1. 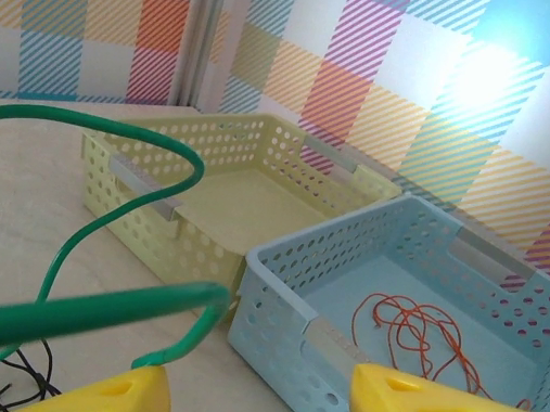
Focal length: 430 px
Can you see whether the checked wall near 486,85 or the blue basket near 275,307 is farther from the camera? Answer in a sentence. Of the pair the checked wall near 486,85 and the blue basket near 275,307, the one farther out is the checked wall.
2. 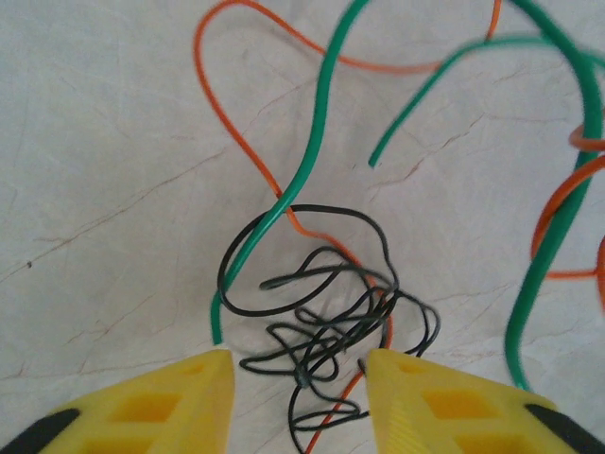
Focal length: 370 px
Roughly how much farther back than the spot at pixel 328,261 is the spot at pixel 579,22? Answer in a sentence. The range offset of the spot at pixel 579,22 beyond the spot at pixel 328,261 is 43mm.
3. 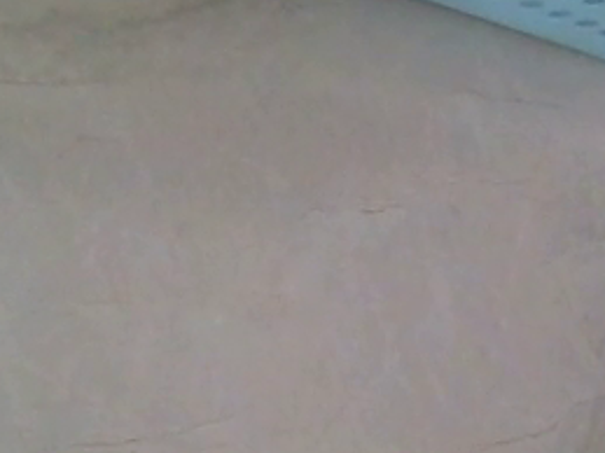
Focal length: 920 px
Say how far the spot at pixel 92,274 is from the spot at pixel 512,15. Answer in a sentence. In the real scene, the spot at pixel 92,274 and the spot at pixel 512,15 are separated by 175mm, point to point.
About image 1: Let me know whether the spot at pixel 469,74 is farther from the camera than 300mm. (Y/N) Y.
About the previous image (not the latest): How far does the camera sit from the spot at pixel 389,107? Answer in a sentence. In camera coordinates, the spot at pixel 389,107 has a depth of 143mm.
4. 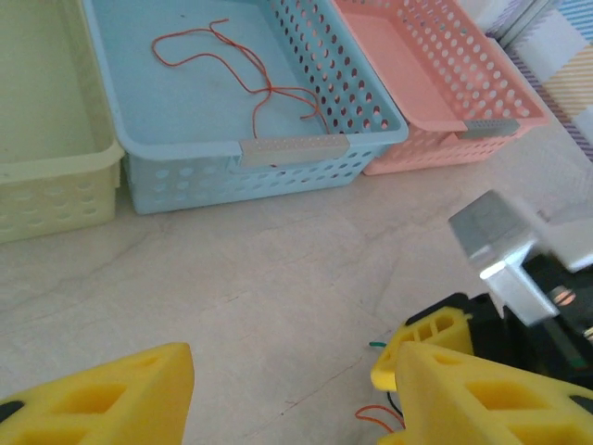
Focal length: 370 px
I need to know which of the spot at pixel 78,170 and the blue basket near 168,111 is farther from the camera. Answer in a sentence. Seen from the camera, of the spot at pixel 78,170 and the blue basket near 168,111 the further one is the blue basket near 168,111.
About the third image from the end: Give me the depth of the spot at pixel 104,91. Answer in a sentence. The spot at pixel 104,91 lies at roughly 103mm from the camera.
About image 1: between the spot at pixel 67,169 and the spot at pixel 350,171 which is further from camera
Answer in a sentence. Between the spot at pixel 67,169 and the spot at pixel 350,171, the object deeper in the scene is the spot at pixel 350,171.
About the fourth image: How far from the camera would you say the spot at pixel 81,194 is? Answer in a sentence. From the lens, the spot at pixel 81,194 is about 203mm away.
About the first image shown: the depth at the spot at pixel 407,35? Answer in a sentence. Relative to the camera, the spot at pixel 407,35 sits at a depth of 533mm.
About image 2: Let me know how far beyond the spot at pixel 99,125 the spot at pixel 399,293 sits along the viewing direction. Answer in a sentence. The spot at pixel 399,293 sits deeper in the scene than the spot at pixel 99,125, by 51mm.
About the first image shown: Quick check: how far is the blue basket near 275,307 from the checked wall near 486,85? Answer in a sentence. The blue basket near 275,307 and the checked wall near 486,85 are 373mm apart.
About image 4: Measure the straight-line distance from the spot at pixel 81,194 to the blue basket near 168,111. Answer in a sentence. Measured in 3D, the distance from the spot at pixel 81,194 to the blue basket near 168,111 is 135mm.
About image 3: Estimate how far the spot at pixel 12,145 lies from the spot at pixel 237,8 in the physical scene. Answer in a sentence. The Euclidean distance from the spot at pixel 237,8 to the spot at pixel 12,145 measures 79mm.
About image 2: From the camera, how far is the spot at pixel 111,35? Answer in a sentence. Along the camera's viewing axis, the spot at pixel 111,35 is 102mm out.
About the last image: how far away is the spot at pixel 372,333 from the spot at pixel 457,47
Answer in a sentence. As the crow flies, the spot at pixel 457,47 to the spot at pixel 372,333 is 383mm.
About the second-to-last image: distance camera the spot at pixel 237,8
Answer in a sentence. The distance between the lens and the spot at pixel 237,8 is 270mm.
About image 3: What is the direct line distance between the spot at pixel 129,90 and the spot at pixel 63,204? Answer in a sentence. The straight-line distance between the spot at pixel 129,90 and the spot at pixel 63,204 is 36mm.
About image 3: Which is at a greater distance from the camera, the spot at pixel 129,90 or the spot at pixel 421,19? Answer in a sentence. Of the spot at pixel 129,90 and the spot at pixel 421,19, the one with the larger depth is the spot at pixel 421,19.
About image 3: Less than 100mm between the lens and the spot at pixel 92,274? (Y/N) N.
